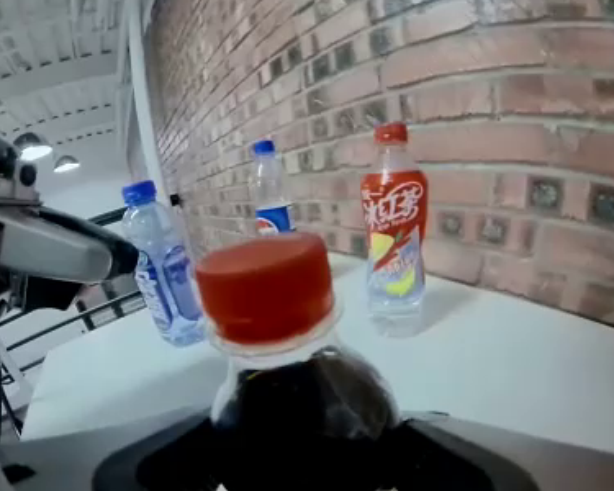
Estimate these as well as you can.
depth from camera for the dark cola bottle at pixel x=298, y=423
Measure in cm. Just the number. 6.7
farther from camera: the point at x=243, y=125 or the point at x=511, y=288? point at x=243, y=125
What's the range from the camera to the point at x=230, y=103, in cm? Just the number. 78.0
In this image, is the point at x=117, y=359 over 10cm away from the camera? yes
Need depth of the point at x=205, y=159 from the camera. Measure in cm. Just the number. 108.4
